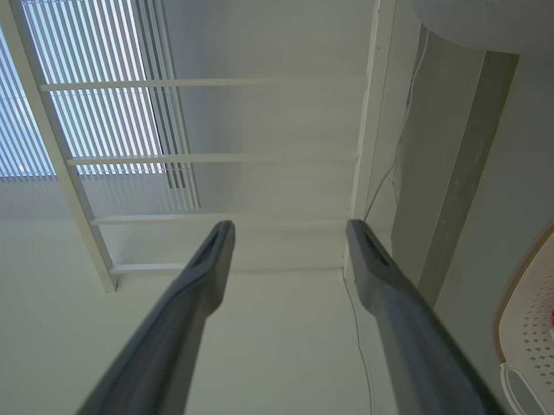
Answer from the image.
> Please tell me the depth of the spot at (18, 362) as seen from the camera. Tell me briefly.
Around 36.5 inches.
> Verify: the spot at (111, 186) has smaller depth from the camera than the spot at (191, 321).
Nope
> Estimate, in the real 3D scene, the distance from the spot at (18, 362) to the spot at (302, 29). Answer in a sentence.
The distance is about 56.3 inches.
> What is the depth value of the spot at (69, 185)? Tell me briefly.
31.8 inches from the camera.
